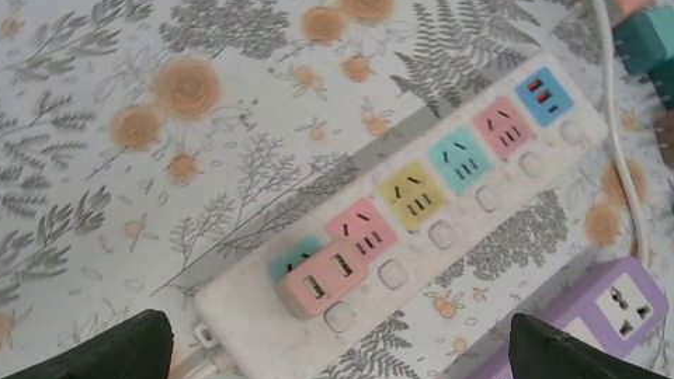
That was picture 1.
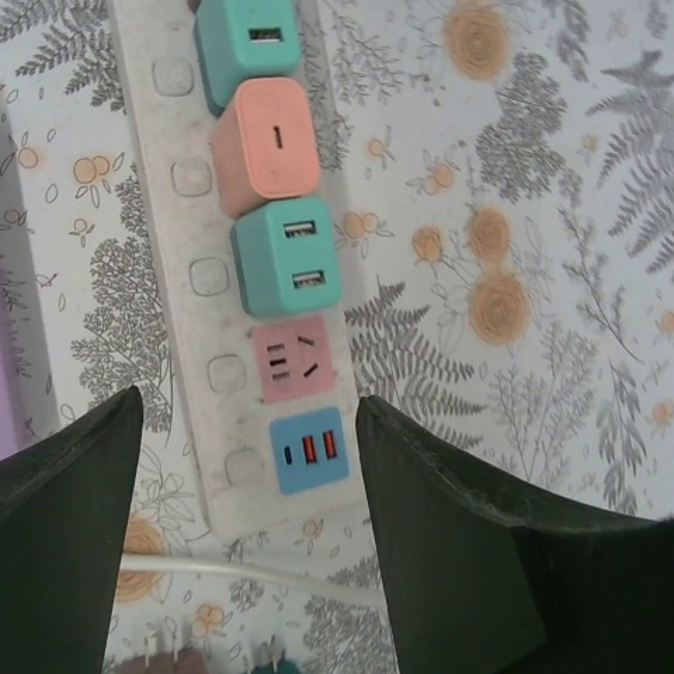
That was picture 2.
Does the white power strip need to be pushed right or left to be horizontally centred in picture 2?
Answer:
right
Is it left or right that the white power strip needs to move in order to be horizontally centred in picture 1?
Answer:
left
